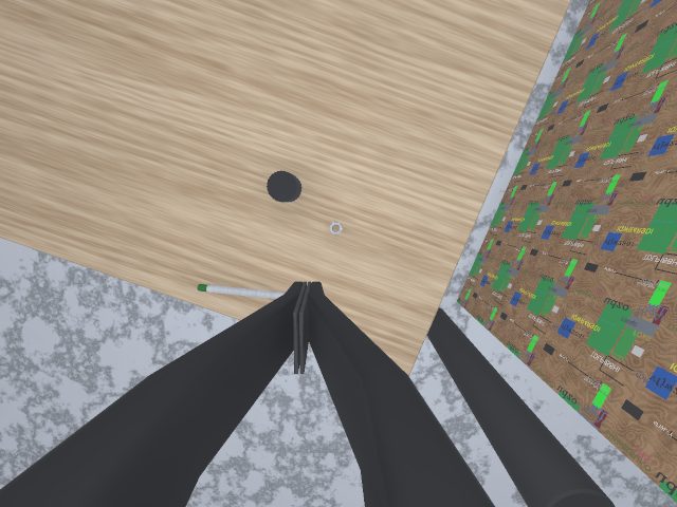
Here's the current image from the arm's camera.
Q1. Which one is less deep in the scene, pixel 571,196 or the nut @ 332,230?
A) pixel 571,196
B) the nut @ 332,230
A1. B) the nut @ 332,230

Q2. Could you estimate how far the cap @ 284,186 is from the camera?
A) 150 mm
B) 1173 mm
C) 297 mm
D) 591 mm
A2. C) 297 mm

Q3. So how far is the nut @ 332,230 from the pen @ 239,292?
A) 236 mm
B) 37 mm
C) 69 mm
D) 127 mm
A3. D) 127 mm

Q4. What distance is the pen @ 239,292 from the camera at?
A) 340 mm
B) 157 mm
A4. A) 340 mm

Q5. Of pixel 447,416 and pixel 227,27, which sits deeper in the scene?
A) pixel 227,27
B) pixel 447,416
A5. B) pixel 447,416

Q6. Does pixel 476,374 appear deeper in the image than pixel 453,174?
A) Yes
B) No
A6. A) Yes

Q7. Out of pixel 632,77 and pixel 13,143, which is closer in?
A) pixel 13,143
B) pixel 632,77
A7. A) pixel 13,143

